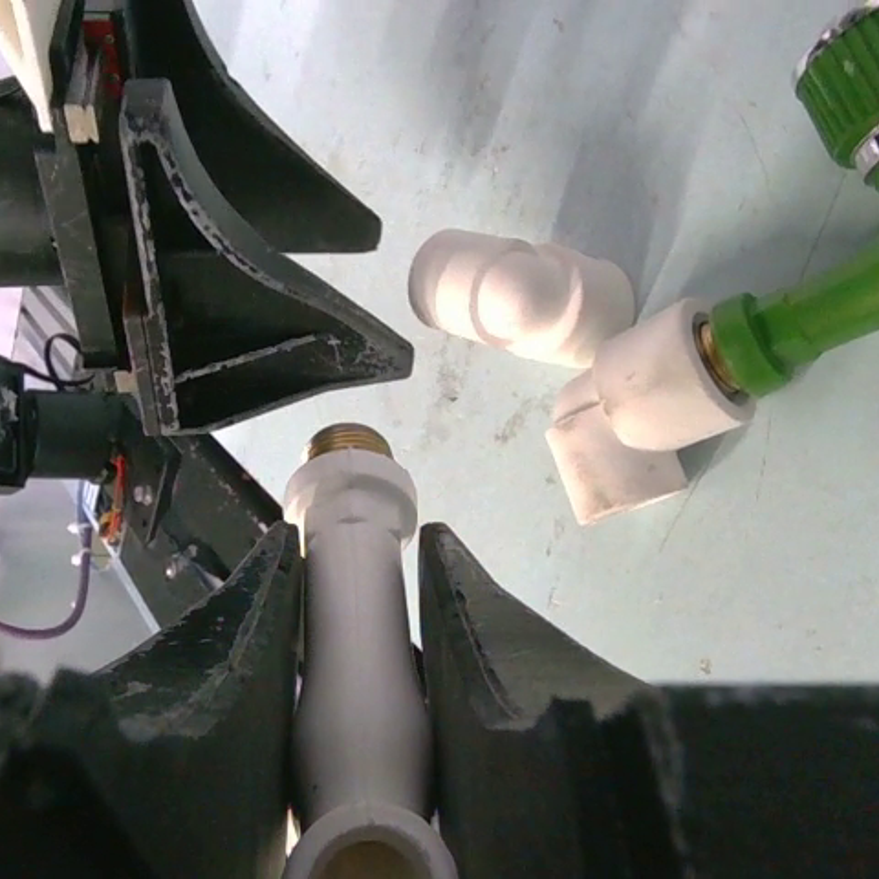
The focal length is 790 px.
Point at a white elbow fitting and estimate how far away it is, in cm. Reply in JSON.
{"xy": [533, 301], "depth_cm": 23.4}
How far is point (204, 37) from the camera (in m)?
0.245
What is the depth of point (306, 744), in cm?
10.2
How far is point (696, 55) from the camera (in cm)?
24.3
